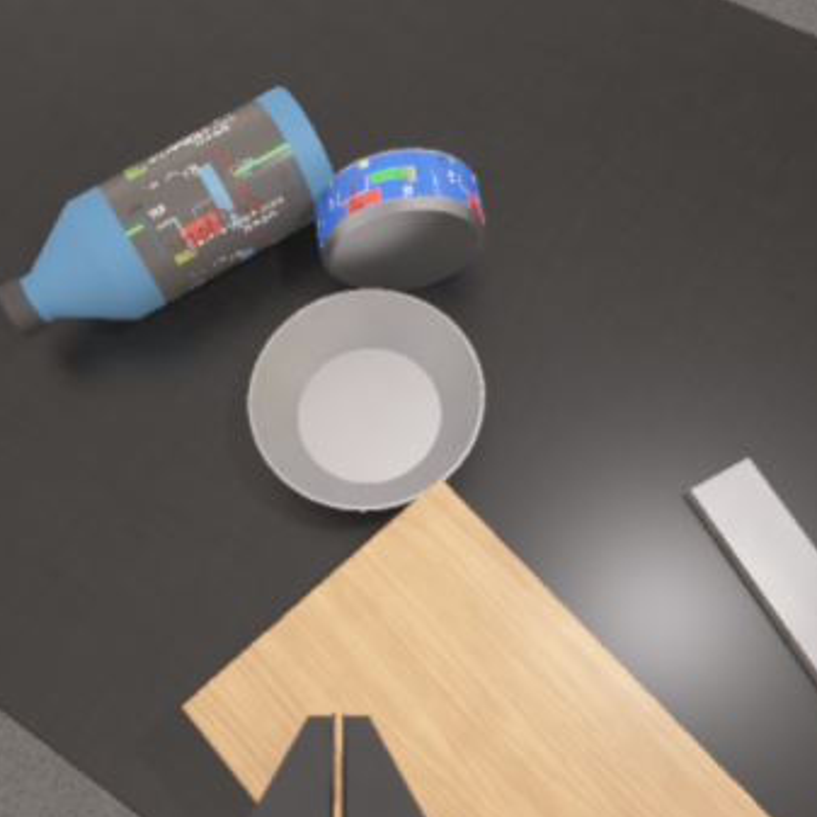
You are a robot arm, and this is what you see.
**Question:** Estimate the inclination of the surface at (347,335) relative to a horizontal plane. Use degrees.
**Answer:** 51 deg

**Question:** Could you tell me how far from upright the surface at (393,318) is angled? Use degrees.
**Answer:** 37 deg

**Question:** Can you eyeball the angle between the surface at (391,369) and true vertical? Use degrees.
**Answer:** 90 deg

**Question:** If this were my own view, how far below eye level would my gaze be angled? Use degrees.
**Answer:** 69 deg

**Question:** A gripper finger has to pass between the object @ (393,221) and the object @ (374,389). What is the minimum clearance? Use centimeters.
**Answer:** 1.1 cm

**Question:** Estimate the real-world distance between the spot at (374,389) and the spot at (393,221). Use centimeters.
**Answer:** 9.0 cm

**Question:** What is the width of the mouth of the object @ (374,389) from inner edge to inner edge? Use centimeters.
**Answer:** 11.6 cm

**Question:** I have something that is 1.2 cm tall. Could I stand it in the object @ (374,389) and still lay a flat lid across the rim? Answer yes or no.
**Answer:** yes

